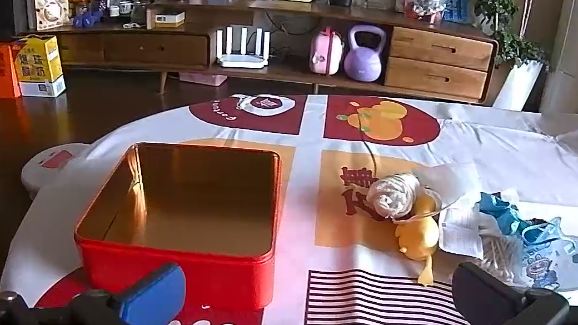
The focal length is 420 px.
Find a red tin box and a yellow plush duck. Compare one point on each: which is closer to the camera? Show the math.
Red tin box: at (201, 209), depth: about 47.4 cm
Yellow plush duck: at (417, 236), depth: about 42.3 cm
Comparison: 42.3 < 47.4
Answer: yellow plush duck
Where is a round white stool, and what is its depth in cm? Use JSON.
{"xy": [40, 169], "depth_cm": 101.7}
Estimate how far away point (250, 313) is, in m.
0.349
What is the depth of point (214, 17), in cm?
191.7
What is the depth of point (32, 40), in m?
1.700
